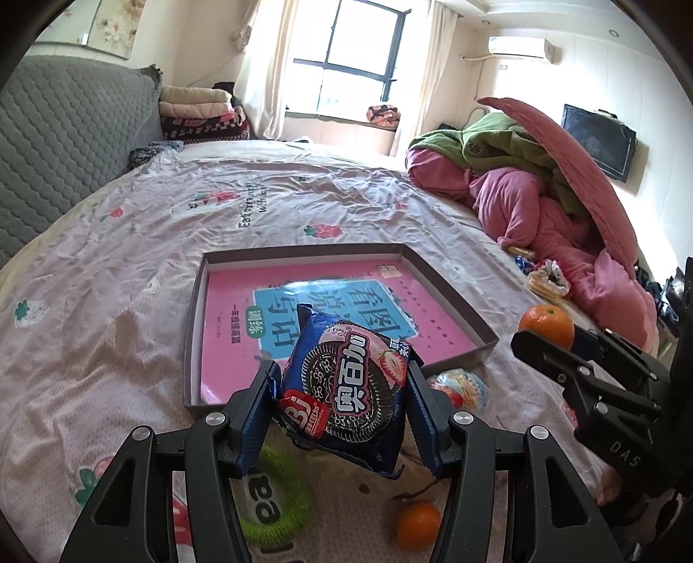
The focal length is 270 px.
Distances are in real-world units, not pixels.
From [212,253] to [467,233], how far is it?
1.688ft

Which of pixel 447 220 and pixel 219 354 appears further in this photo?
pixel 447 220

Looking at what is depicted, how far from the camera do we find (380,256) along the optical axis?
0.41 metres

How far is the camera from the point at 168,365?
0.20 metres

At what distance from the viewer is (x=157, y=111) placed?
1.04 metres

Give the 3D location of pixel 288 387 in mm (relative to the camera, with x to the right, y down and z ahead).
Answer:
(-19, 32, 90)

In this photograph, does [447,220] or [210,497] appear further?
[447,220]

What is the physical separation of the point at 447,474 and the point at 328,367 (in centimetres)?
5.8

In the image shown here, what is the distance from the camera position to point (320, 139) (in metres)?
2.50

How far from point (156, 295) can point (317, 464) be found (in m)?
0.26

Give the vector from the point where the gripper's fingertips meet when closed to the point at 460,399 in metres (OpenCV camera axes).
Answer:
(0.088, 0.041, 0.045)

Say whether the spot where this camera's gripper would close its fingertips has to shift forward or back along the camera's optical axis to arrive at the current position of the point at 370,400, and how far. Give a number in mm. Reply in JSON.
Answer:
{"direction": "back", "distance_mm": 36}

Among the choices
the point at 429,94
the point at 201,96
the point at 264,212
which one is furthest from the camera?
the point at 429,94

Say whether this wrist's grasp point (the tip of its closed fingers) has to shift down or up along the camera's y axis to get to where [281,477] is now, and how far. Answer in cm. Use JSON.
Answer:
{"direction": "down", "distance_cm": 8.0}

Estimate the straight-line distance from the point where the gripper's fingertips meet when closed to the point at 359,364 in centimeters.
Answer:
2.9

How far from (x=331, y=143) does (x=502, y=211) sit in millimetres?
2473

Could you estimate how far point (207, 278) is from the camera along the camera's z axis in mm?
310

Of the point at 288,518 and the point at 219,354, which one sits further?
the point at 219,354

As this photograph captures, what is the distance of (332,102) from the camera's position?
9.057ft

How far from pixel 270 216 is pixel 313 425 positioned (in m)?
0.47

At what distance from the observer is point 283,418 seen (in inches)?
3.46

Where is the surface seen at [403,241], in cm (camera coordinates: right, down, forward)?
(11.8, -10.6, 49.8)

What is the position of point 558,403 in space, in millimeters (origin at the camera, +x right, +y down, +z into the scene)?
(247, 122, 213)

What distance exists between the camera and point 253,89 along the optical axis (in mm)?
1795

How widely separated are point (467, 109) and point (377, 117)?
1.26m

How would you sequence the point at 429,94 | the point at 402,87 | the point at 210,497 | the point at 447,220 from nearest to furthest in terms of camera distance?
the point at 210,497
the point at 447,220
the point at 429,94
the point at 402,87

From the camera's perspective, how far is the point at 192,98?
1.16 m
